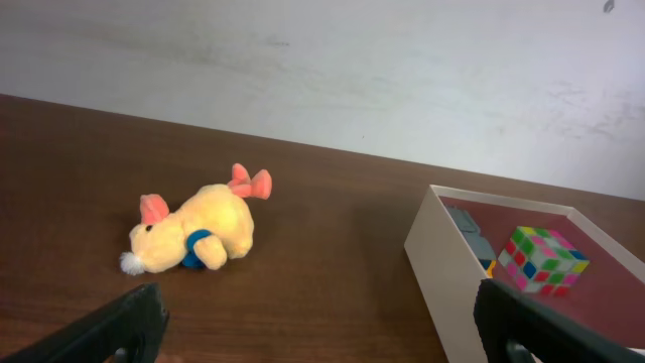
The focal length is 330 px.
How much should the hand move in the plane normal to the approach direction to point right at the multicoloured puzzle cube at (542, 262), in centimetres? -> Move 24.3 cm right and 16.5 cm down.
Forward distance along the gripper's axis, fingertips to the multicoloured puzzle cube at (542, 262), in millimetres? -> 213 mm in the pointing direction.
